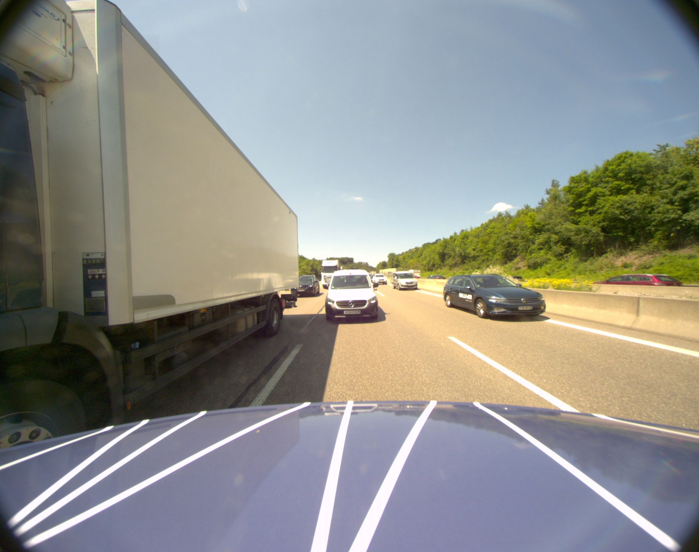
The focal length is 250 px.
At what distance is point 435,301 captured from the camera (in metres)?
14.0

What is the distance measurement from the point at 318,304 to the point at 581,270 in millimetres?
40160

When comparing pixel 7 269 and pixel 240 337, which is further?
pixel 240 337

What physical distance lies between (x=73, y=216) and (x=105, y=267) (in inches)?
20.3

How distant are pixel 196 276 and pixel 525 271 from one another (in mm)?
57144

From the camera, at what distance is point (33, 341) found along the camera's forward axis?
1601 mm

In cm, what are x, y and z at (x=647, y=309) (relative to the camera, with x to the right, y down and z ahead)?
(686, 71, 568)

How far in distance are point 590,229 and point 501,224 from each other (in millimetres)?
27200

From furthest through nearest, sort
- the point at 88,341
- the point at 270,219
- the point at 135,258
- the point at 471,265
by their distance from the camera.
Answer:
1. the point at 471,265
2. the point at 270,219
3. the point at 135,258
4. the point at 88,341

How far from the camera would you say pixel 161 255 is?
2.61 metres

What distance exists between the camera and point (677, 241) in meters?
27.9

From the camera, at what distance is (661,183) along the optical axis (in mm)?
29021

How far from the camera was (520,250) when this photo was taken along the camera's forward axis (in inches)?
2178

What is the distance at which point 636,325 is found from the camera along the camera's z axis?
19.2 ft

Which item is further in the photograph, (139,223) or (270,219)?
(270,219)

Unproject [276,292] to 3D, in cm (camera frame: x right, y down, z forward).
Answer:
(-199, 36, 655)

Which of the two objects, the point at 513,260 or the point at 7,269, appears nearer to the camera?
the point at 7,269

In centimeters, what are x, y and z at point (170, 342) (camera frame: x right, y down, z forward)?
(-216, 76, 294)

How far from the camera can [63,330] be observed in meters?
2.04

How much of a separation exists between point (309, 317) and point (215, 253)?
682 cm

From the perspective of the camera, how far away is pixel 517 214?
5913 cm

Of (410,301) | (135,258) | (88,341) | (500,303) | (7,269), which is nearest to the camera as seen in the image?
(7,269)

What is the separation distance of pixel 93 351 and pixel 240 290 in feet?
7.93
